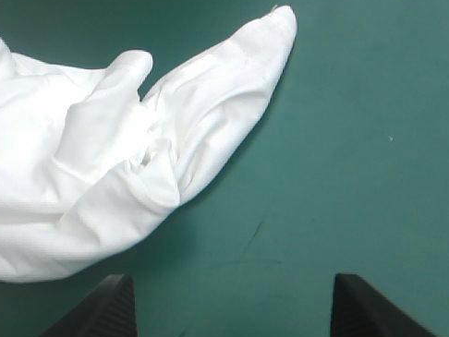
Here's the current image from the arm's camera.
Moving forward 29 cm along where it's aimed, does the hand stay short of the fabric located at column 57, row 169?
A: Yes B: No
B

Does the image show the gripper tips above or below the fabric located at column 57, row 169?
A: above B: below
B

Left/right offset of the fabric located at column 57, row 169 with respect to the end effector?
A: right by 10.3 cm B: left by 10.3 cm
B

